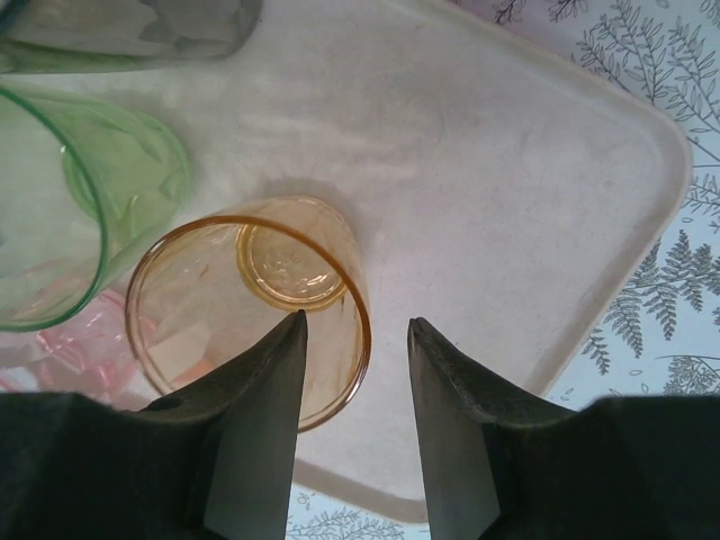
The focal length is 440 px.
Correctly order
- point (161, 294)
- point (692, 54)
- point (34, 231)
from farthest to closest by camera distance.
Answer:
point (34, 231) → point (692, 54) → point (161, 294)

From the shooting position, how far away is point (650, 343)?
0.24 meters

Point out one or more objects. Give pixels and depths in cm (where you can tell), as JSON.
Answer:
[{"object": "amber glass", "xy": [290, 264]}, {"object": "tray", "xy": [506, 203], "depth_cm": 21.6}, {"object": "green glass", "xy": [68, 214]}]

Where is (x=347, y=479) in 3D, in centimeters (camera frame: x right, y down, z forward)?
(-1.0, 13.7, 28.5)

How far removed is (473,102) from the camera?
201mm

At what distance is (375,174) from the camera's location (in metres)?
0.21

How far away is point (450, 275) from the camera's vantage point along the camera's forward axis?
23.0cm

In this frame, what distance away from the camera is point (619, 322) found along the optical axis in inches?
9.30

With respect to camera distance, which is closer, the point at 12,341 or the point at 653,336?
the point at 653,336

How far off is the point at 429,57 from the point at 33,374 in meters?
0.29

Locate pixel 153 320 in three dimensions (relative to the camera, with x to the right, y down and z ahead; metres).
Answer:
(-0.069, 0.017, 0.146)

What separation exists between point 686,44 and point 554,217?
90 mm

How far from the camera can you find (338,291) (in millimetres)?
231

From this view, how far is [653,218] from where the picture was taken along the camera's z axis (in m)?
0.21

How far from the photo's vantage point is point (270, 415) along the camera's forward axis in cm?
8.9

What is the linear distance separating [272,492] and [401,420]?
0.18m

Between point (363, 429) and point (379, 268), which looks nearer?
point (379, 268)

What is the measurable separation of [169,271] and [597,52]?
0.20 metres
